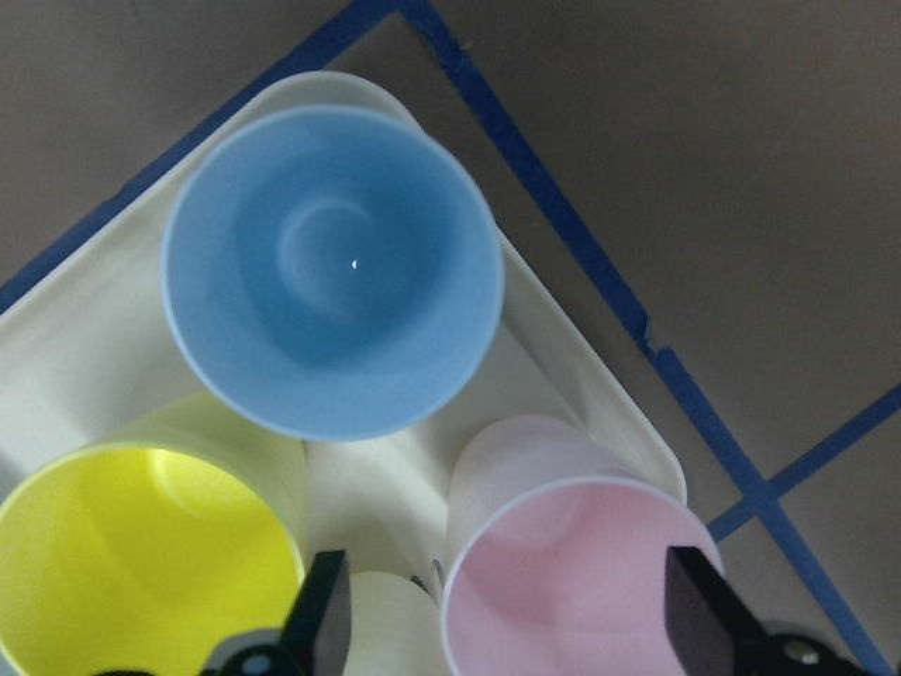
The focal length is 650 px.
sideways move to the IKEA cup seen at (151, 545): Left: 11.3 centimetres.
TCP to the IKEA cup seen at (151, 545) along tool axis: 5.4 centimetres.
